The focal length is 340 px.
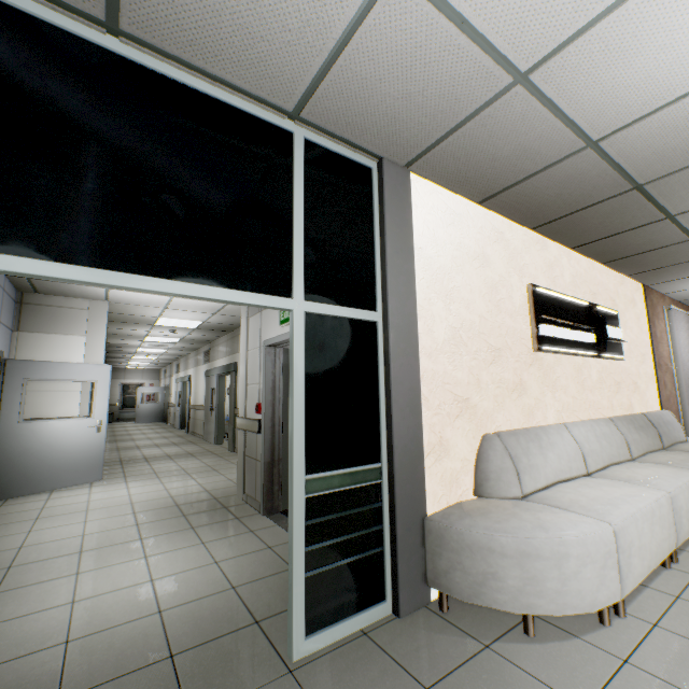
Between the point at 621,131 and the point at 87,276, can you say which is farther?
the point at 621,131

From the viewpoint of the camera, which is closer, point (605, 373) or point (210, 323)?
point (605, 373)

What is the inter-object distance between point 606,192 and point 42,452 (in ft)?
26.6

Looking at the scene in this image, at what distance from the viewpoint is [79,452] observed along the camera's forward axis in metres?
5.80

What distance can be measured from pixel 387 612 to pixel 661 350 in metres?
7.05

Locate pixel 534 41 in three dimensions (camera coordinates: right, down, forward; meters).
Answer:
(1.01, -1.61, 1.83)

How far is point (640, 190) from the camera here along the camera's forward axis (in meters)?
3.24

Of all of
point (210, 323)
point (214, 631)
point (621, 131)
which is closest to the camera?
point (214, 631)

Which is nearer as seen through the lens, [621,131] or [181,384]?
[621,131]

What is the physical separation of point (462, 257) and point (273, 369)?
2.68 meters

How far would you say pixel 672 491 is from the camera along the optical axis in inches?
116

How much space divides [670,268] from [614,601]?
5424 millimetres

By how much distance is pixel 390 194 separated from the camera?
270cm

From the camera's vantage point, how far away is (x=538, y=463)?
2949 mm

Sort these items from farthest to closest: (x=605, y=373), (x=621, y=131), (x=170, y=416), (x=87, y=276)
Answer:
(x=170, y=416) → (x=605, y=373) → (x=621, y=131) → (x=87, y=276)

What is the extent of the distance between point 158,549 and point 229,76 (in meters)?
3.94

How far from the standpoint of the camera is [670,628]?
211 centimetres

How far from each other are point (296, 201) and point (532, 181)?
7.17 feet

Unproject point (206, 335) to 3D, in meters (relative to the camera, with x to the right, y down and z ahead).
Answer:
(-4.19, -0.28, 10.45)

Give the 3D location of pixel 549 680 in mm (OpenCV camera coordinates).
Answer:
(1038, 1702, 1743)

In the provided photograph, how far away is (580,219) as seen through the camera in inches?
147

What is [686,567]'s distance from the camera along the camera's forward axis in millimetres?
2814

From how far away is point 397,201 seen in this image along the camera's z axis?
2.74m
